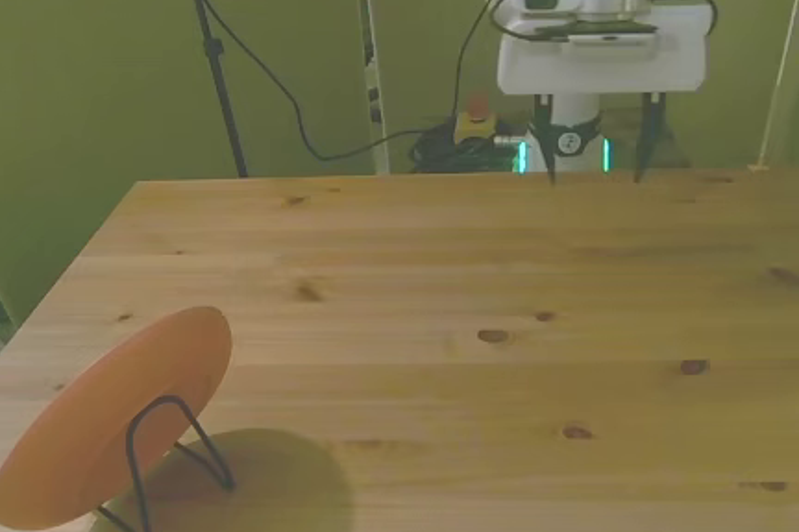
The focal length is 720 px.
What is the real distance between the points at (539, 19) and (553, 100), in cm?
8.3
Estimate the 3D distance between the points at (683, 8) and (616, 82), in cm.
8.9
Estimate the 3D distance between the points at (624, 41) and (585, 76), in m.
0.047
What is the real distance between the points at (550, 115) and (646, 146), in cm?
10.2
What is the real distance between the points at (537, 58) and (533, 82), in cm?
2.3
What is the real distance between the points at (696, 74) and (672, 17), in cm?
5.9
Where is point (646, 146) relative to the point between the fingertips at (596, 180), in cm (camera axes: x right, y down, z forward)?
4.4, -3.1, -3.1
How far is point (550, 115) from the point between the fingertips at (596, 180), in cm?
8.9
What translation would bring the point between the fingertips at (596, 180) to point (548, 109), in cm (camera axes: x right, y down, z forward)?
-5.5, -6.7, -3.9
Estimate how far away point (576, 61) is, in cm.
68.5
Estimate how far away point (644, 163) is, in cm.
72.9
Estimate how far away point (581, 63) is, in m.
0.685
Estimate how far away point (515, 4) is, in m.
0.654
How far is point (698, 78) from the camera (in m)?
0.683
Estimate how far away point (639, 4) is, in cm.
64.5
